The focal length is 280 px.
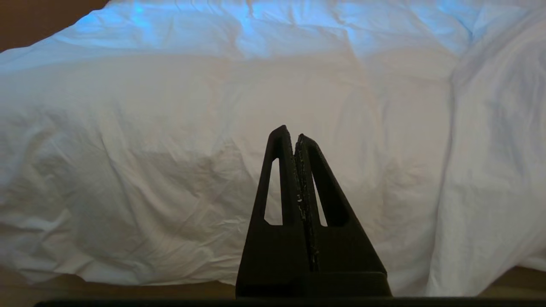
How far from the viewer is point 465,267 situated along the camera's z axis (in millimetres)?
444

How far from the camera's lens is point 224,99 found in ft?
1.767

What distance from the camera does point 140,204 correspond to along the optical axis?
0.511 meters

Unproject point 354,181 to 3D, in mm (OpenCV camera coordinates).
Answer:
(141, 49, 478)

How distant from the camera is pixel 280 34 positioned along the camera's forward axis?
0.773 m

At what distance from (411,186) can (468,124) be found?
0.171 m

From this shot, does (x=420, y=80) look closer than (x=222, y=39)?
Yes

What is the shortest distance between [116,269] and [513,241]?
747mm

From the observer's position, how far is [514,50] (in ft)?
1.995

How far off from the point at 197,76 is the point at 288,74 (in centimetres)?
19.6

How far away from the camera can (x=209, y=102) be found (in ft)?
1.743

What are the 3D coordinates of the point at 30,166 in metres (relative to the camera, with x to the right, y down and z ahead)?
(-0.452, 0.024, 0.506)

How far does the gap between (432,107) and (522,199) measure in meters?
0.220

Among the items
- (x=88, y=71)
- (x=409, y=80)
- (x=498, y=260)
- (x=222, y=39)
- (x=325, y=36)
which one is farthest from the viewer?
(x=325, y=36)

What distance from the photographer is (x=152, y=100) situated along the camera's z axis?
52.0cm

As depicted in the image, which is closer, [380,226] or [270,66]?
[380,226]

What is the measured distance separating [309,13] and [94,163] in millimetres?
792

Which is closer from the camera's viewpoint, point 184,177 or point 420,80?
point 184,177

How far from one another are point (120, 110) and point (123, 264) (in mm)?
323

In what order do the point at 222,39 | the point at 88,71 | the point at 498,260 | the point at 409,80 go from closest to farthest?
the point at 498,260, the point at 88,71, the point at 409,80, the point at 222,39

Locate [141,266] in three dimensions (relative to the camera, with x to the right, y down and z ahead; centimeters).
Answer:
(-27.2, 23.3, 56.2)

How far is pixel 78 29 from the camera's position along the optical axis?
2.337 ft

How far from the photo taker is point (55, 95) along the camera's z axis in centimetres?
50.6
